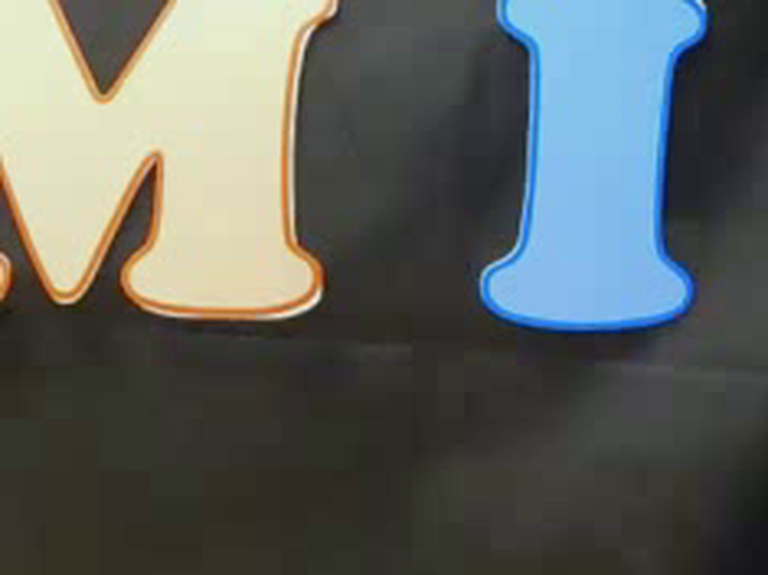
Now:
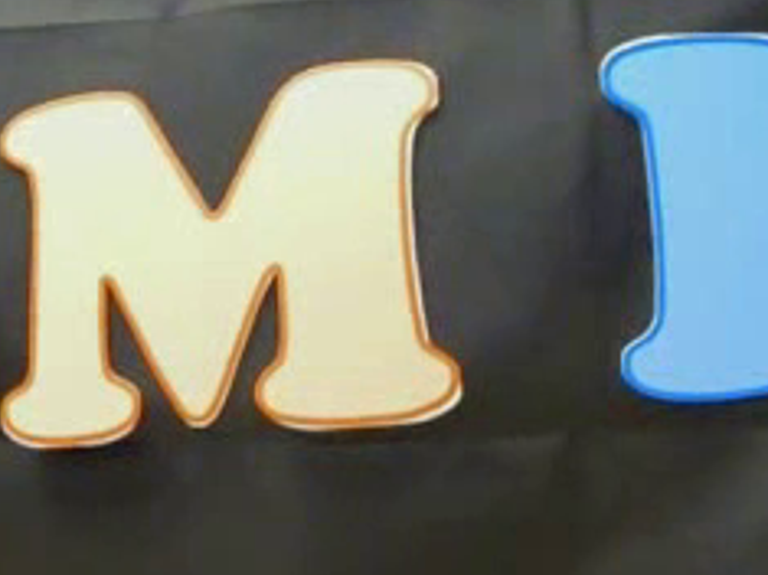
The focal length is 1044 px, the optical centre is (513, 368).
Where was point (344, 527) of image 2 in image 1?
[194, 416]
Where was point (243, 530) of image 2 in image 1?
[96, 411]
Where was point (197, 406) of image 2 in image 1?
[64, 284]
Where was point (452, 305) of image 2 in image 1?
[322, 208]
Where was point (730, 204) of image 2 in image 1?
[607, 141]
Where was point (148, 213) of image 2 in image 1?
[40, 91]
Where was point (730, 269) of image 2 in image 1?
[598, 204]
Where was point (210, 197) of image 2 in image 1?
[102, 81]
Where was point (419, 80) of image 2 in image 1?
out of view
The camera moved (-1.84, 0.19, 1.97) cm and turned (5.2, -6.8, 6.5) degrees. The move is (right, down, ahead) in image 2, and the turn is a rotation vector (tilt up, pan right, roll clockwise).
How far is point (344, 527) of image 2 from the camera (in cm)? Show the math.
Same point in image 1: (194, 416)
Lens distortion: too large to triangulate
Estimated depth ≈ 81.5 cm
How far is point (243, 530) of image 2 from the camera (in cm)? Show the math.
Same point in image 1: (96, 411)
Lens distortion: too large to triangulate
Estimated depth ≈ 81.4 cm
